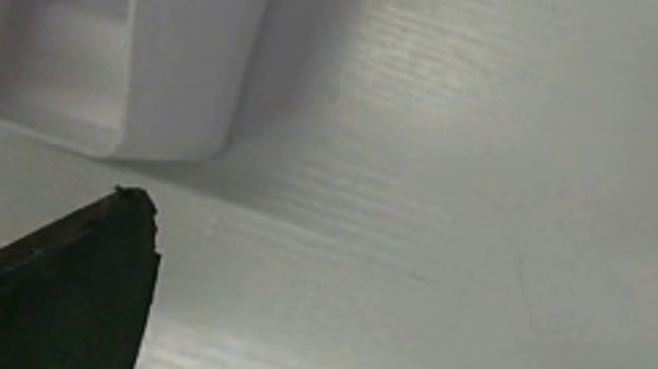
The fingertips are 18.6 cm off the table.
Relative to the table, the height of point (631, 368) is 0.0 cm.
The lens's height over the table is 33.4 cm.
